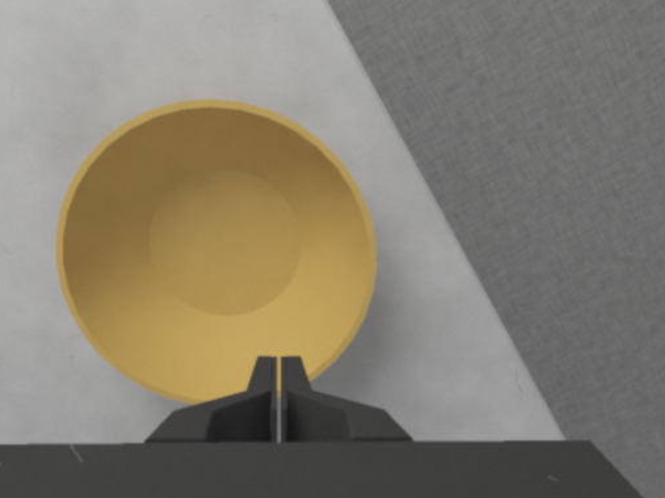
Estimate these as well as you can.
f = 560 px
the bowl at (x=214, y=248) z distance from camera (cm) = 26.2
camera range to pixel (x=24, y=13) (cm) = 23.2
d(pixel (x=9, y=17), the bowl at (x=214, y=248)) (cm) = 13.3
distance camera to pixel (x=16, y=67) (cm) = 23.8
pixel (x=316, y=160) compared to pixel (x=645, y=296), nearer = pixel (x=316, y=160)
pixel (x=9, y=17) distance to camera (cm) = 23.2
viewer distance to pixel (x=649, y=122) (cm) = 90.7
